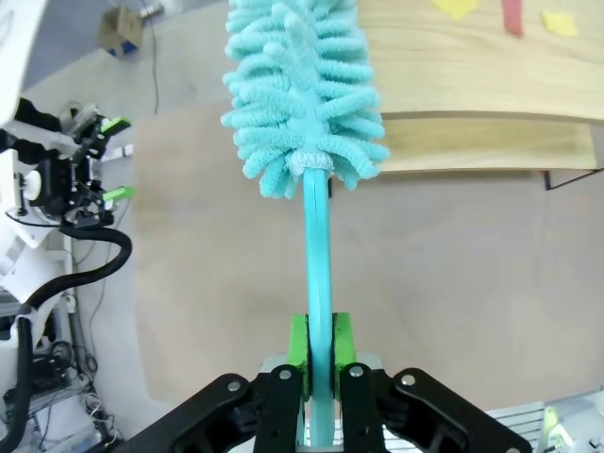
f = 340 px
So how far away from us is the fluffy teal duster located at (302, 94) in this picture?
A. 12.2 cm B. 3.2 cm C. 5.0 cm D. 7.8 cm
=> A
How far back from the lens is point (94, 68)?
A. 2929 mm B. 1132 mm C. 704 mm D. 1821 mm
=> D
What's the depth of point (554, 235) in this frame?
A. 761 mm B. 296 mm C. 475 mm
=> C
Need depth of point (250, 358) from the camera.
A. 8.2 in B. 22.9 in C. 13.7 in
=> B
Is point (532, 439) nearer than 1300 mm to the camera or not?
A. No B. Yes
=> B
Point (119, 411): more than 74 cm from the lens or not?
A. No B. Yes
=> B
